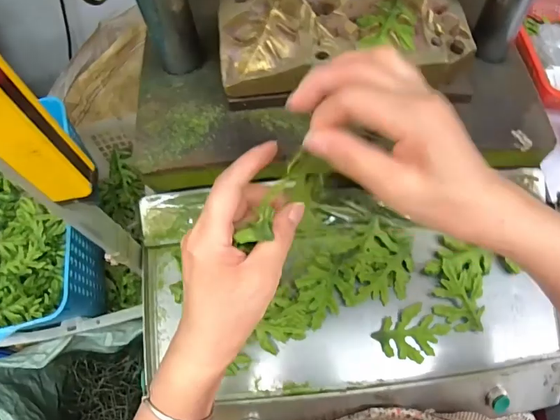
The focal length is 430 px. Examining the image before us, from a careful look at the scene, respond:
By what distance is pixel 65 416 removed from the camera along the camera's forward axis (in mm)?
727

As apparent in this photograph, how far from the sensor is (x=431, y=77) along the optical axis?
1.407 ft

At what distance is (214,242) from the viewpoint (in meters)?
0.25

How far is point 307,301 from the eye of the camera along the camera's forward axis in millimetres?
454

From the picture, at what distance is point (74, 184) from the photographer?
280 mm

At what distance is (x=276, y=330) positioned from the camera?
0.44 meters

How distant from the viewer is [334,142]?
223 mm

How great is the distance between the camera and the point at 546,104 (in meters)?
0.53

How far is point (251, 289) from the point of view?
0.26m
